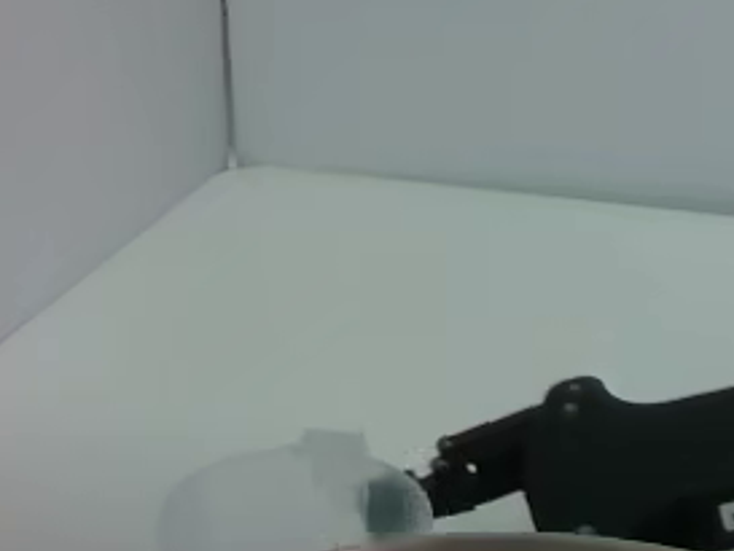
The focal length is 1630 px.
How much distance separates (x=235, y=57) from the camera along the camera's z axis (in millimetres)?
856

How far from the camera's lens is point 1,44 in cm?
65.6

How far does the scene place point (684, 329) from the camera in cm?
68.9

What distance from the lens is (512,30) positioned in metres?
0.805

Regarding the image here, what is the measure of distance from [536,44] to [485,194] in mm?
80

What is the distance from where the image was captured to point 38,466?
1.939 ft

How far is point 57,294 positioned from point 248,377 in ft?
0.385

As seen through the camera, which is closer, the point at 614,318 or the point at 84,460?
the point at 84,460

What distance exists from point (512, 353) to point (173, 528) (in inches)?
7.11

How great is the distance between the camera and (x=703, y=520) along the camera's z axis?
1.456 ft

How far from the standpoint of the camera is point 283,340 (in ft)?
2.243

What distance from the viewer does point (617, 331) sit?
687 millimetres

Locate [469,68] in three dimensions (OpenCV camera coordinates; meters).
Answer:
(0.050, -0.102, 0.819)

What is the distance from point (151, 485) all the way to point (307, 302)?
0.525 feet

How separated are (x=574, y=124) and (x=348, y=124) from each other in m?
0.118

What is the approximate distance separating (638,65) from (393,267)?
157mm

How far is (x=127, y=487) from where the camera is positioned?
57.7 centimetres

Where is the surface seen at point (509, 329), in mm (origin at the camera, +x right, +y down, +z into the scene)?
(60, 23, 691)

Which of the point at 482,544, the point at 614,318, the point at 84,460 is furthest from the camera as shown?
the point at 614,318

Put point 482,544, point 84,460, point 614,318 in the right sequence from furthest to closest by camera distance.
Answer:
point 614,318 → point 84,460 → point 482,544

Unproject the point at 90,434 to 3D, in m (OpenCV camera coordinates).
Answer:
(-0.104, 0.060, 0.614)

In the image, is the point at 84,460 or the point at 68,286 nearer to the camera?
the point at 84,460
